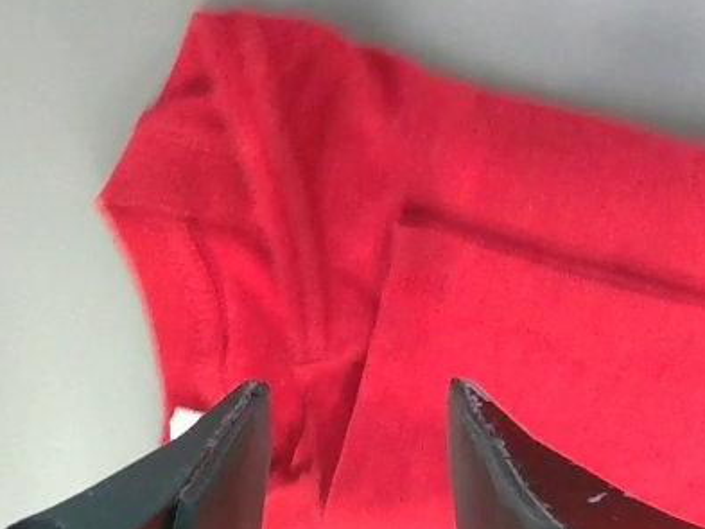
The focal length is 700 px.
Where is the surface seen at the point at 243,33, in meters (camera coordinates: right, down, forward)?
(-0.027, -0.057, 0.175)

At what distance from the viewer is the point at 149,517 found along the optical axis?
0.08 m

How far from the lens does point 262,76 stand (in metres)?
0.18

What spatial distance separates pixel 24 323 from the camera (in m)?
0.24

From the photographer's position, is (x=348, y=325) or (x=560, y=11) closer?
(x=560, y=11)

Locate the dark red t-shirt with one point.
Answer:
[630, 361]

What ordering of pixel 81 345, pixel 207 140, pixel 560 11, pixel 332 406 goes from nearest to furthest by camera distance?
pixel 560 11
pixel 207 140
pixel 332 406
pixel 81 345

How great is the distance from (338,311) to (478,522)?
0.10m

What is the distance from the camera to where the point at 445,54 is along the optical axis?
182 millimetres

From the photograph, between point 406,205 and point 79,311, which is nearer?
point 406,205

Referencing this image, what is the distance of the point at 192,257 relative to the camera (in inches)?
8.33

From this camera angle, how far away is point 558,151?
17.1 centimetres

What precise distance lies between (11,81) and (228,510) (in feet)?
0.54

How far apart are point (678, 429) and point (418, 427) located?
0.07 m

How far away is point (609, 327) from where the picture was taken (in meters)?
0.18

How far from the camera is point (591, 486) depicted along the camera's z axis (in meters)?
0.09

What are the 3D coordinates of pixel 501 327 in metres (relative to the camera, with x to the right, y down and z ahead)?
(0.041, 0.017, 0.193)

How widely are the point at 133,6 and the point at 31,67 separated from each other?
0.04 metres
